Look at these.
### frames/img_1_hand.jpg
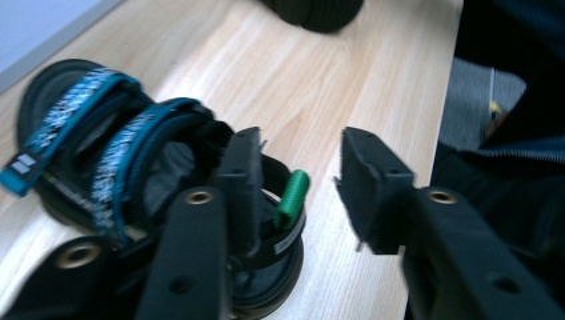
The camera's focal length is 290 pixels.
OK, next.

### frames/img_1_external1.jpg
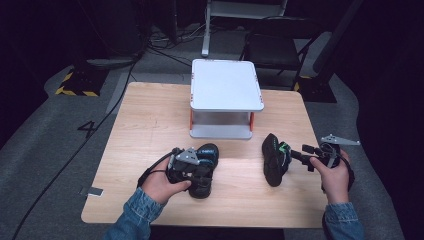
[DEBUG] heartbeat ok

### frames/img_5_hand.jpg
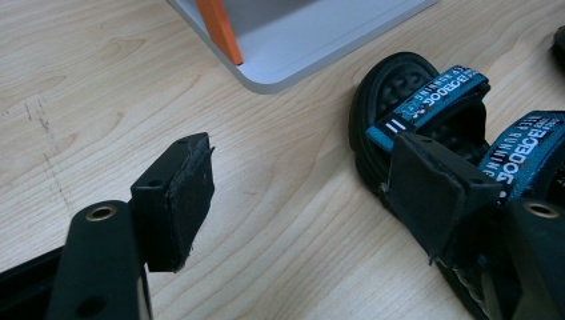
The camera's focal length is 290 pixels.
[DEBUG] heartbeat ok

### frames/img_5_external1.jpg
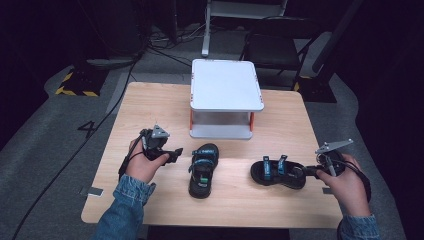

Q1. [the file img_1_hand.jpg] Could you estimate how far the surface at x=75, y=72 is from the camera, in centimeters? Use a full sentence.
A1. The scene depth at the surface at x=75, y=72 is 17 cm.

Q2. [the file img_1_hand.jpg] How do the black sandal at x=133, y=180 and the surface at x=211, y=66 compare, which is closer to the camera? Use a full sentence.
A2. Between the black sandal at x=133, y=180 and the surface at x=211, y=66, the lens is nearest to the black sandal at x=133, y=180.

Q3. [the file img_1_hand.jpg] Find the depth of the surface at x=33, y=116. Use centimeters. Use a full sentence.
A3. The surface at x=33, y=116 has a depth from the camera of 16 cm.

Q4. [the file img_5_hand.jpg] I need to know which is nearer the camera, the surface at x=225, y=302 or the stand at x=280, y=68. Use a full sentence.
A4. Between the surface at x=225, y=302 and the stand at x=280, y=68, the one that comes first in depth is the surface at x=225, y=302.

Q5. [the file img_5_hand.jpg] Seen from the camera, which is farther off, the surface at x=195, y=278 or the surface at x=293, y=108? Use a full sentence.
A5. Comparing the surface at x=195, y=278 with the surface at x=293, y=108, the object at greater depth is the surface at x=293, y=108.

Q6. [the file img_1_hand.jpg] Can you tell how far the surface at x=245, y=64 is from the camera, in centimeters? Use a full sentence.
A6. From the lens, the surface at x=245, y=64 is about 25 cm away.

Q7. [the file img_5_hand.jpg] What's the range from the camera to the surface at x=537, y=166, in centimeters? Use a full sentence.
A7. The scene depth at the surface at x=537, y=166 is 12 cm.

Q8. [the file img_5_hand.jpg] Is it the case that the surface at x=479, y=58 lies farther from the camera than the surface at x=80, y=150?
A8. yep

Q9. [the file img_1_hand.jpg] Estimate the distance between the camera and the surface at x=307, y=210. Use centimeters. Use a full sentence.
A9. The surface at x=307, y=210 is at a depth of 20 cm.

